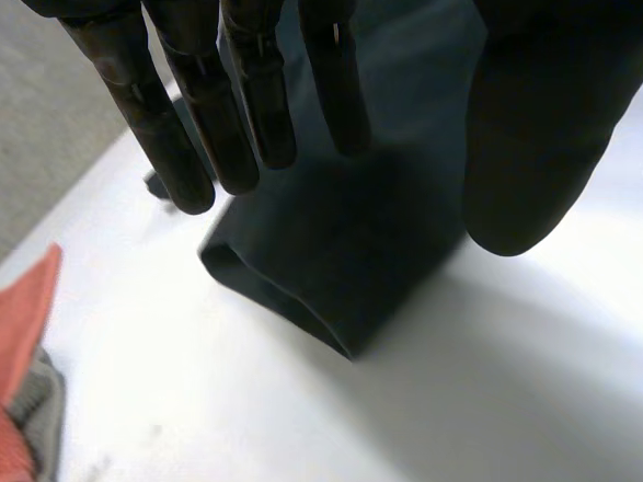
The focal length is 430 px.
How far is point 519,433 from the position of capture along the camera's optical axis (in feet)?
0.452

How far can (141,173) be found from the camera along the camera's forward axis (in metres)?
0.519

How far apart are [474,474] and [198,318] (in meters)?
0.188

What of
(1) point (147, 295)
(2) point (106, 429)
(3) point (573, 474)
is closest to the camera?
(3) point (573, 474)

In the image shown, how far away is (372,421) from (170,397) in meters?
0.131

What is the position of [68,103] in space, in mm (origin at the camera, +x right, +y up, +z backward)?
(-397, 216, -670)

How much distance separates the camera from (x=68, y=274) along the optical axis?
0.453m

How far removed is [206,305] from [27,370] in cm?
16.6

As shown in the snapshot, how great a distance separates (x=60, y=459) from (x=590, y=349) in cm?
29.7

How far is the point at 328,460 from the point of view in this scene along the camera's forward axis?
16.9 cm

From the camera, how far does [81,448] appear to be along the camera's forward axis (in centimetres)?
26.1

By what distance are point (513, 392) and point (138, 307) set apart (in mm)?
272

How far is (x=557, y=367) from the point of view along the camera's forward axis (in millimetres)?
143

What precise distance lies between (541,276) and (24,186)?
0.747 m

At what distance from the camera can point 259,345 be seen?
0.229m

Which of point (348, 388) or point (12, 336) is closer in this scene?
point (348, 388)

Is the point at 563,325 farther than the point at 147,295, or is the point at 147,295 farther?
the point at 147,295

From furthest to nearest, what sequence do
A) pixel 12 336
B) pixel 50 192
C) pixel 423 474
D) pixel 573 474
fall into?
1. pixel 50 192
2. pixel 12 336
3. pixel 423 474
4. pixel 573 474

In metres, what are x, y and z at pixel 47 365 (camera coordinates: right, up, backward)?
(-0.204, -0.093, -0.320)

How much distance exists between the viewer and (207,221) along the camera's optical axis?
1.135 ft

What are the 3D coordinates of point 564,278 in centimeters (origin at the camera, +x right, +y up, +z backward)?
(9.1, -1.4, -15.9)

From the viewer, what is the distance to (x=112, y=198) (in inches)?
20.76

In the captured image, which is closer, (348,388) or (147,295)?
(348,388)
